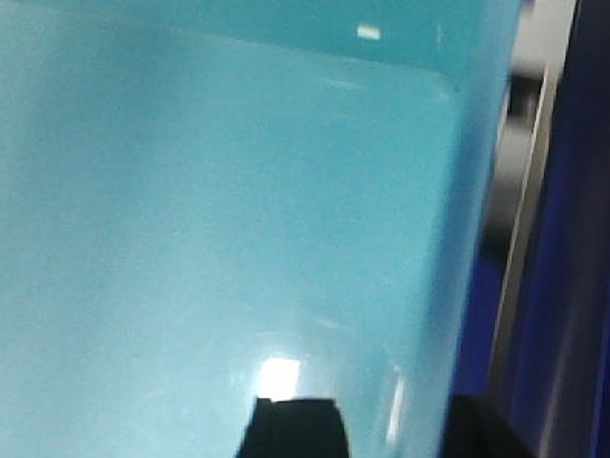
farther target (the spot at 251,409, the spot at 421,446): The spot at 251,409.
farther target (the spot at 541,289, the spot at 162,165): The spot at 541,289.
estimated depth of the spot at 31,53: 23 cm.
